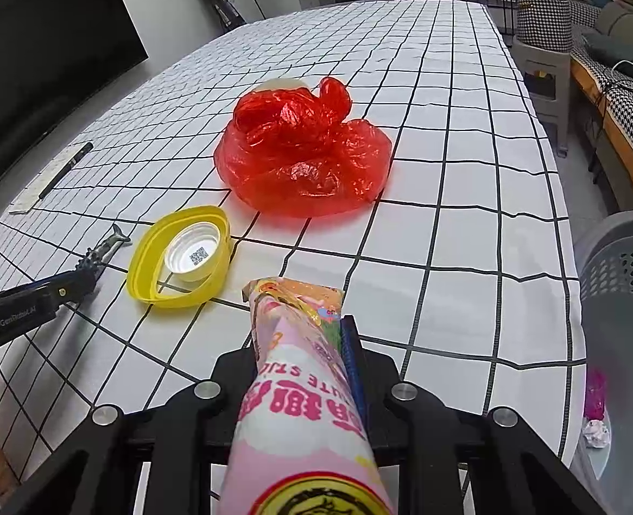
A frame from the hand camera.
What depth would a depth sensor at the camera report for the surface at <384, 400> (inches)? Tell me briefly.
It's about 3.1 inches away.
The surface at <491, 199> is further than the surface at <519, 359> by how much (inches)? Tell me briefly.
Close to 2.5 inches.
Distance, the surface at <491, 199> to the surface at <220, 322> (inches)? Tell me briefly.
Approximately 7.0 inches.
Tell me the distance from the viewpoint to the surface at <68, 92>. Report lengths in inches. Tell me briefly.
About 40.9 inches.
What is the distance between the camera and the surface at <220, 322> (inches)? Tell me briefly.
It's roughly 6.9 inches from the lens.
